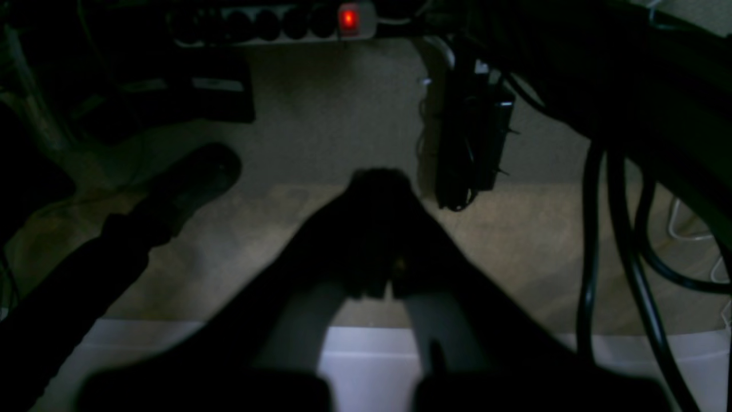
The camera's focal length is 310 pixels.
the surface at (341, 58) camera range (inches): 22.3
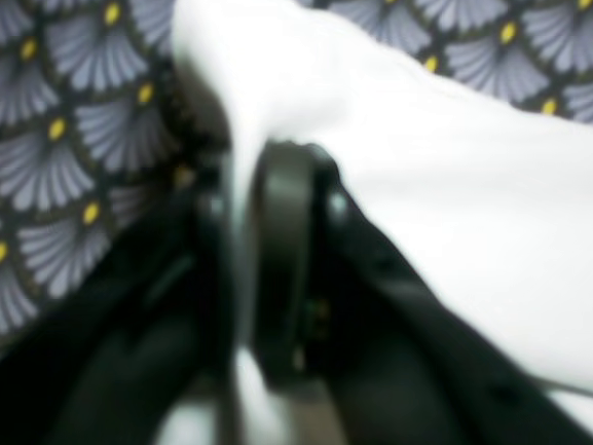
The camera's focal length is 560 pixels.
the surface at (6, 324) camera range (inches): 6.1
